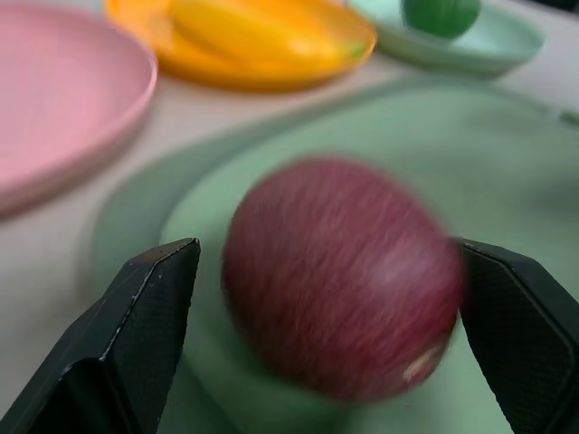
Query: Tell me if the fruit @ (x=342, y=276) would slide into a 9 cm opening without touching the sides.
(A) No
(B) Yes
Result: (B)
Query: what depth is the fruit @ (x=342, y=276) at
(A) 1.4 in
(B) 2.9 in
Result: (B)
